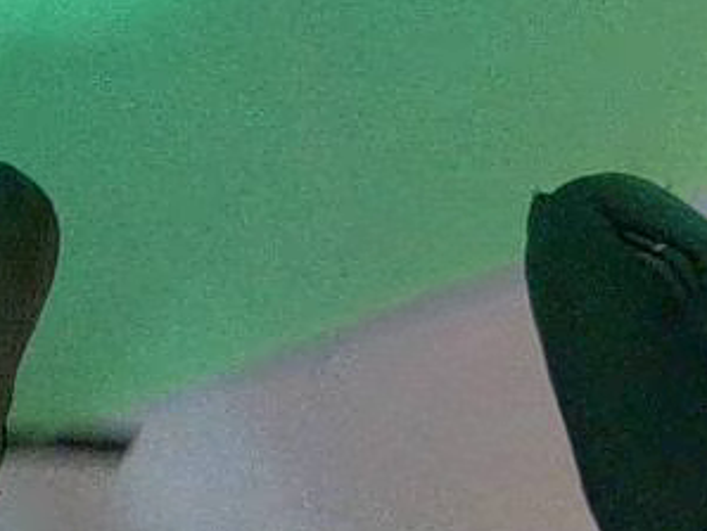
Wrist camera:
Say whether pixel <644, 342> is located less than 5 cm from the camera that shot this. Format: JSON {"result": false}
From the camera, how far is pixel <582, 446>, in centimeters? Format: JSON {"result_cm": 9.7}
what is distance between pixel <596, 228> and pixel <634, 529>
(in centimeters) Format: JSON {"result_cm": 2.5}
